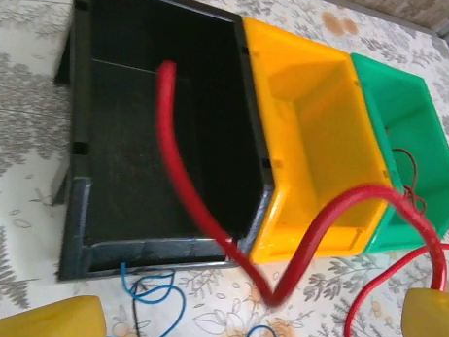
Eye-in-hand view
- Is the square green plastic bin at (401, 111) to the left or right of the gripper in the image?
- right
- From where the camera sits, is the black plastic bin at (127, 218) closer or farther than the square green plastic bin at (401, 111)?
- closer
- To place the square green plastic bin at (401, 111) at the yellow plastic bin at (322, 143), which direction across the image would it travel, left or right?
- left
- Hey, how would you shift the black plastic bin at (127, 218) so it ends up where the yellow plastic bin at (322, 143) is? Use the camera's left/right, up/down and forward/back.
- 6.1 inches right / 2.3 inches up / 4.1 inches forward
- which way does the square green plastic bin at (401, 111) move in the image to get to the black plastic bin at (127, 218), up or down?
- down
